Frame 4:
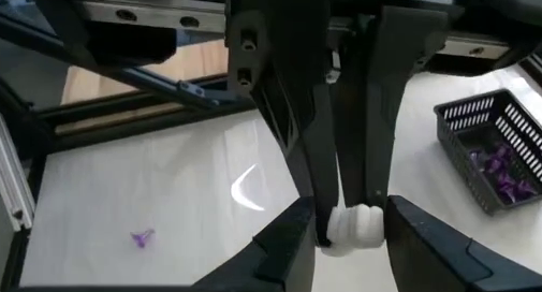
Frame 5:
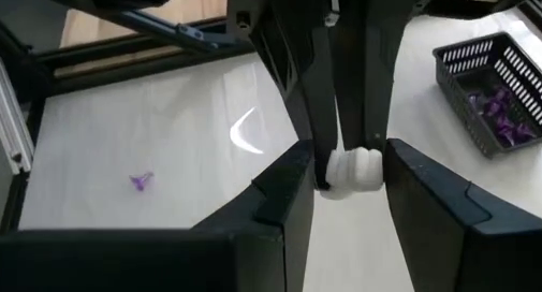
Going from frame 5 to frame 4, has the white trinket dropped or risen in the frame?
Dropped.
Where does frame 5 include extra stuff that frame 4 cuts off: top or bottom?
Bottom.
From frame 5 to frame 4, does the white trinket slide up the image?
No.
